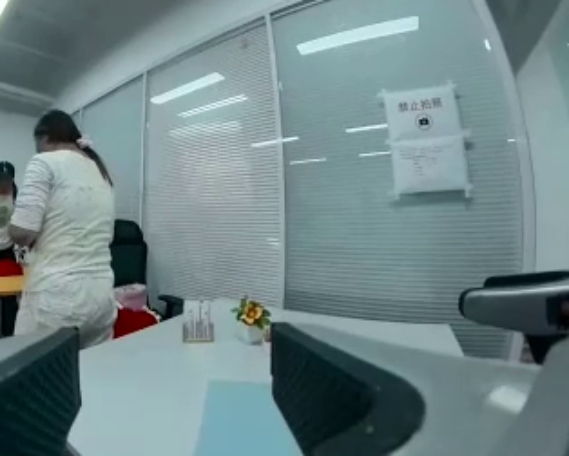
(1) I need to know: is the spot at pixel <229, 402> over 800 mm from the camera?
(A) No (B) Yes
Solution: A
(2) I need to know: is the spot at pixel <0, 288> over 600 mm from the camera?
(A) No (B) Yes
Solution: B
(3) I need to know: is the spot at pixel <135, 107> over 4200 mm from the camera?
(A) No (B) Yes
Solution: A
